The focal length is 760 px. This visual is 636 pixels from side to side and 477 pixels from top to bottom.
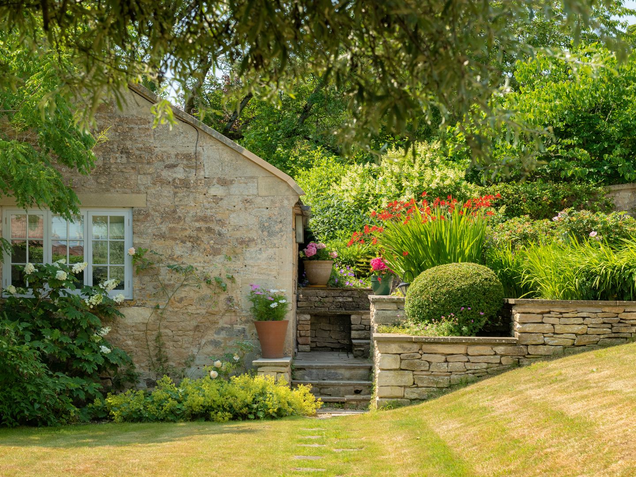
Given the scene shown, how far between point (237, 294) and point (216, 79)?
649cm

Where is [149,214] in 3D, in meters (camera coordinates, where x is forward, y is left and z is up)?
(10.85, 2.38, 0.33)

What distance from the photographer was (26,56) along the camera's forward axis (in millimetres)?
8453

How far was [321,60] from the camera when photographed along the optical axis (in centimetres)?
375

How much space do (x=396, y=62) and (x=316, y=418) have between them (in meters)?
6.67

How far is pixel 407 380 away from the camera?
9356 millimetres

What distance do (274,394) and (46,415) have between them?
106 inches

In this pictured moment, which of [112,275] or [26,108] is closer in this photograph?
[26,108]

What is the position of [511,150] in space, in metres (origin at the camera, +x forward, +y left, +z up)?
(14.33, -3.67, 1.66)

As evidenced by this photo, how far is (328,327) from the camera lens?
13.4 meters

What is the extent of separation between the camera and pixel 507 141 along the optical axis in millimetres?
3375

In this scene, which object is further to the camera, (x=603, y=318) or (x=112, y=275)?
(x=112, y=275)

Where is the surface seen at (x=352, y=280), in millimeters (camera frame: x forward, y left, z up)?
(13502, -609, -749)

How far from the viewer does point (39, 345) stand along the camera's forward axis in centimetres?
956

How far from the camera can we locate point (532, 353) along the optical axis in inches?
369

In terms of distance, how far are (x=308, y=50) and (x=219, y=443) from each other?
447cm

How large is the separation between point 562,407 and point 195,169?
611 cm

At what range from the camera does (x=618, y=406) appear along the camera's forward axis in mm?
6359

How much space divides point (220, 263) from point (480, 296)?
3.66 metres
